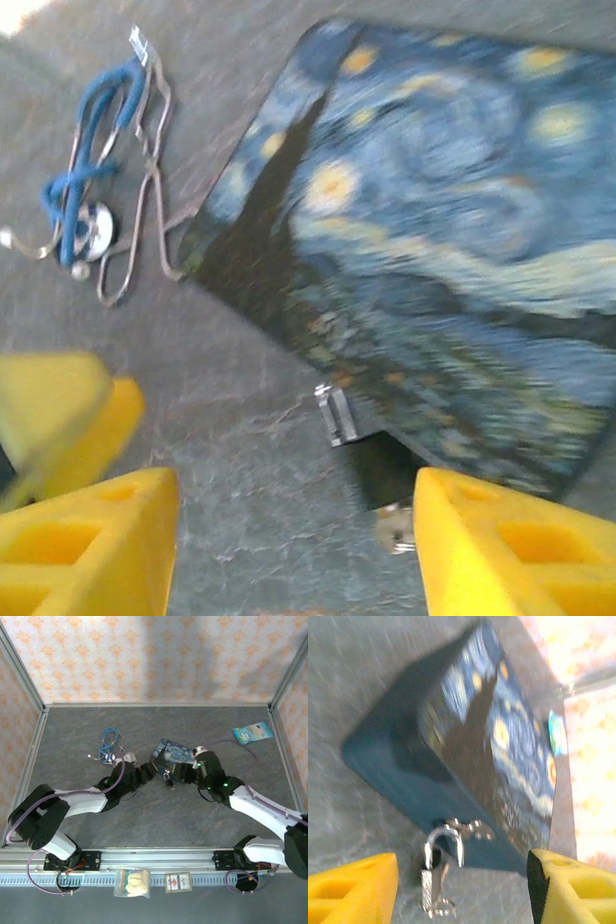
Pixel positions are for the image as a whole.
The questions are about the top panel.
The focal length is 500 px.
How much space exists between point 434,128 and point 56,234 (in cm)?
33.6

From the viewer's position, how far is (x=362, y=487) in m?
0.202

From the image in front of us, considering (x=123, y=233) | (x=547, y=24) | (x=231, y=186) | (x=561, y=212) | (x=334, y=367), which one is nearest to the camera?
(x=561, y=212)

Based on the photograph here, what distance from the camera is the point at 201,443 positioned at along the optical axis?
0.280 metres

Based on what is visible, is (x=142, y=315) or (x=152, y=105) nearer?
(x=142, y=315)

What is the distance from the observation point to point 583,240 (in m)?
0.136

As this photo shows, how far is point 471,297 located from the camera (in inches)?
5.82

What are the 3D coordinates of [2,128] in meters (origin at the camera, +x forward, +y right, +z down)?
(0.554, -0.346, -0.203)

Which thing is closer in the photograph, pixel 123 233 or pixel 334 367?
pixel 334 367

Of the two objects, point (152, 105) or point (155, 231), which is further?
point (152, 105)

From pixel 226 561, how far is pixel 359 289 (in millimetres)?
167

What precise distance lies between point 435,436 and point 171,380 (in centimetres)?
20.2

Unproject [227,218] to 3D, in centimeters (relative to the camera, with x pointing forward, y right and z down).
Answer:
(21.1, -3.4, -3.8)

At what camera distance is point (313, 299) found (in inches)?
6.94

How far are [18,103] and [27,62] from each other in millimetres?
61

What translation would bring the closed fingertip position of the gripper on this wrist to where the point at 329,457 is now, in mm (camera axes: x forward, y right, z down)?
(145, 12, 36)

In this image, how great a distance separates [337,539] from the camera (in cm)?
22.5

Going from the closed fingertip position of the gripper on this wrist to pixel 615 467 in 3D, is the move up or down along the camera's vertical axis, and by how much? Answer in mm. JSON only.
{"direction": "down", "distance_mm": 23}

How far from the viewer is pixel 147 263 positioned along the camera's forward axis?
0.350 metres

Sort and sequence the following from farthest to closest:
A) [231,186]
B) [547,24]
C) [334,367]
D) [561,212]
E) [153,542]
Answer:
[547,24], [231,186], [334,367], [561,212], [153,542]

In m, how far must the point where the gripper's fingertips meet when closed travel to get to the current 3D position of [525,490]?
0.067

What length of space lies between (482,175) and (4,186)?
51.7cm

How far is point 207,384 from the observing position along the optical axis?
290 millimetres

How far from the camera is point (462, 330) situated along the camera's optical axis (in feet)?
0.481

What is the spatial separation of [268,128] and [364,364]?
0.113m

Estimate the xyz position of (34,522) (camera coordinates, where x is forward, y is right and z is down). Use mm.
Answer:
(70, -39, 31)

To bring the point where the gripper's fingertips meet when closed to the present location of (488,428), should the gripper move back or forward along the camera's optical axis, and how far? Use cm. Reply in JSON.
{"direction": "forward", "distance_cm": 4.2}
